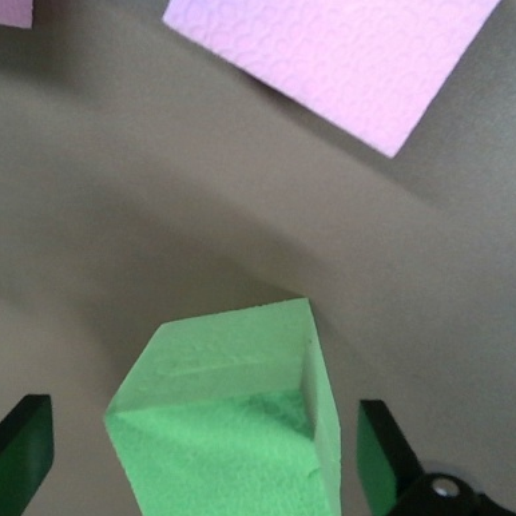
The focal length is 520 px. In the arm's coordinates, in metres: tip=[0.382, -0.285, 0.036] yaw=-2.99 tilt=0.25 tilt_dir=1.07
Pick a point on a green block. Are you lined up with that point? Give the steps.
Green block: at (223, 428)
Spot straight below the gripper: (205, 426)
Gap right in the image ≈ 0.009 m
Gap up in the image ≈ 0.012 m
Image right, in the arm's axes = (cos(yaw), sin(yaw)) = (cos(-2.99), sin(-2.99)) = (-0.989, -0.151)
Image up, in the arm's axes = (-sin(yaw), cos(yaw)) = (0.151, -0.989)
Move = gap right × image right + gap up × image up = 0.009 × (-0.989, -0.151) + 0.012 × (0.151, -0.989) = (-0.007, -0.013) m
Goal = tip + move = (0.382, -0.285) + (-0.007, -0.013) = (0.375, -0.298) m
Length of the move = √((-0.007)² + (-0.013)²) = 0.015 m
Lined up (within 0.02 m)? 0.015 < 0.02, so yes
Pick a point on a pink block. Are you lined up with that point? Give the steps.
Pink block: at (350, 4)
Spot straight below the gripper: (205, 426)
Gap right in the image ≈ 0.039 m
Gap up in the image ≈ 0.119 m
Image right, in the arm's axes = (cos(yaw), sin(yaw)) = (cos(-2.99), sin(-2.99)) = (-0.989, -0.151)
Image up, in the arm's axes = (-sin(yaw), cos(yaw)) = (0.151, -0.989)
Move = gap right × image right + gap up × image up = 0.039 × (-0.989, -0.151) + 0.119 × (0.151, -0.989) = (-0.021, -0.124) m
Goal = tip + move = (0.382, -0.285) + (-0.021, -0.124) = (0.361, -0.409) m
Length of the move = √((-0.021)² + (-0.124)²) = 0.126 m
Lined up (within 0.02 m)? 0.126 ≥ 0.02, so no
